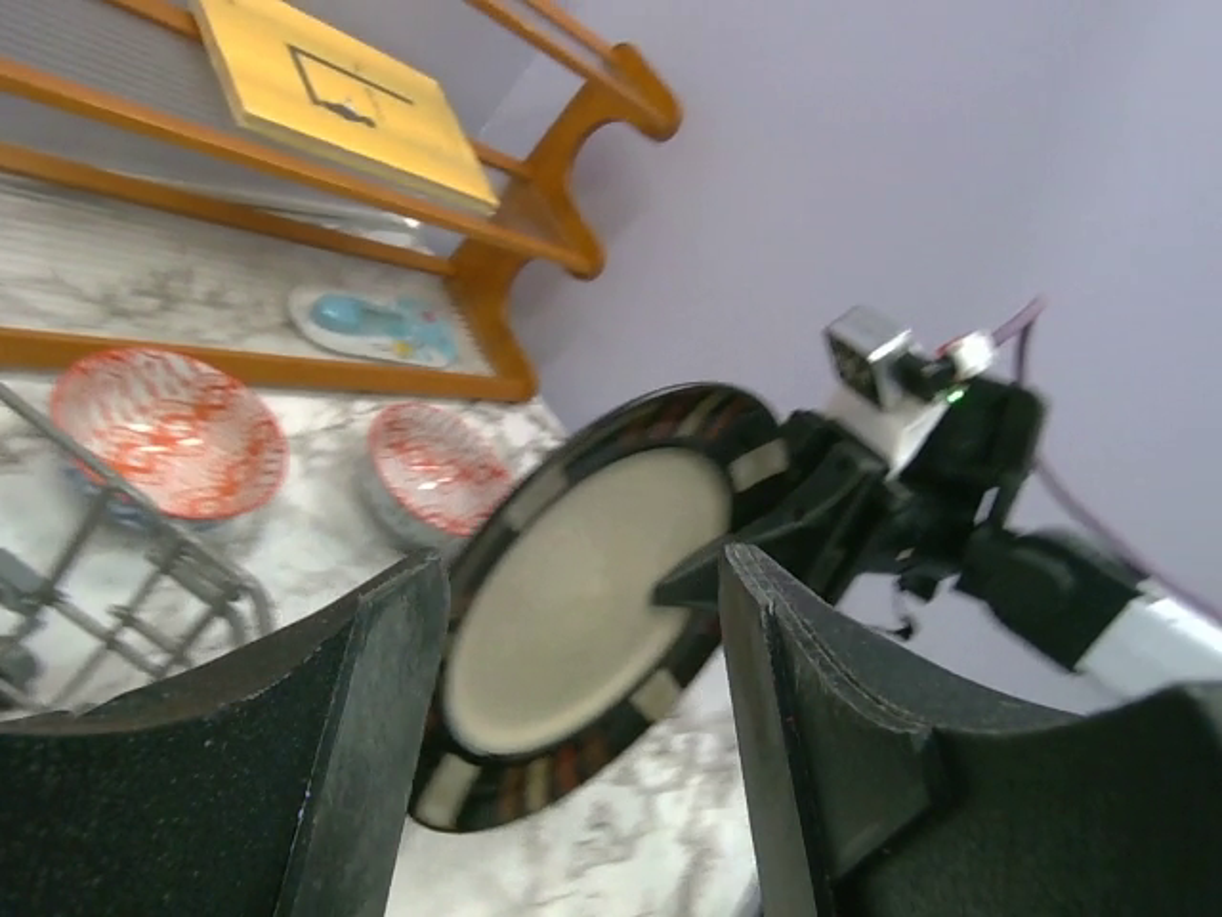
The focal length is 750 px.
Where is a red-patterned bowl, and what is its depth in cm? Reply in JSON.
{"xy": [176, 425], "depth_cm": 45.2}
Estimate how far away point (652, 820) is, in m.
0.55
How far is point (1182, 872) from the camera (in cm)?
3.4
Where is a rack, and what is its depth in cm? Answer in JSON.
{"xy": [541, 209], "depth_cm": 73.2}
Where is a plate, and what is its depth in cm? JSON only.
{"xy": [562, 667], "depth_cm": 34.5}
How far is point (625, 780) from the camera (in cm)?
55.5
